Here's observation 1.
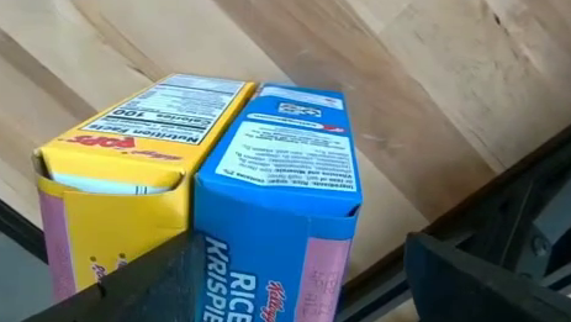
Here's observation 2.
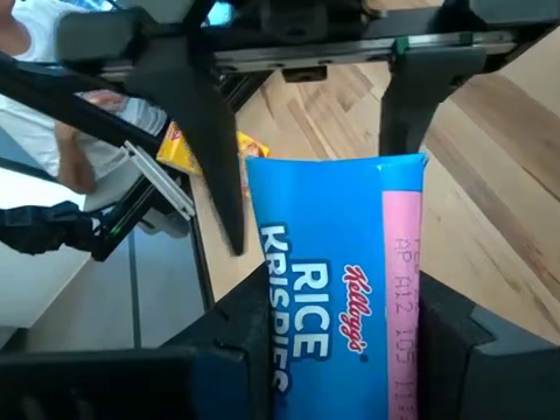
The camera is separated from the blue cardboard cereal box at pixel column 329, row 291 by 8.1 cm.
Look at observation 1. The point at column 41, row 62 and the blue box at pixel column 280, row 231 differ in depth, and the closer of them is the blue box at pixel column 280, row 231.
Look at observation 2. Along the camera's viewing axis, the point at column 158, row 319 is 219.2 cm out.
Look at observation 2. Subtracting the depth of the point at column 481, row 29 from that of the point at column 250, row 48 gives 2.5 cm.
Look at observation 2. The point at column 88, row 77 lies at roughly 15.5 cm from the camera.
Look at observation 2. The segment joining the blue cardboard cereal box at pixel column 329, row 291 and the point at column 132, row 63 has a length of 11.8 cm.
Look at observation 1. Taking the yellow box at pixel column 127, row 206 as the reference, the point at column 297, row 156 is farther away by 2.0 cm.
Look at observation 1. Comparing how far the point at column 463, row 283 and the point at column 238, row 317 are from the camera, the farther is the point at column 238, row 317.
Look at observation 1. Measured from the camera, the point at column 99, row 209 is 10.0 cm away.
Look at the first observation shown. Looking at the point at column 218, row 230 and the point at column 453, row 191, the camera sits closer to the point at column 218, row 230.
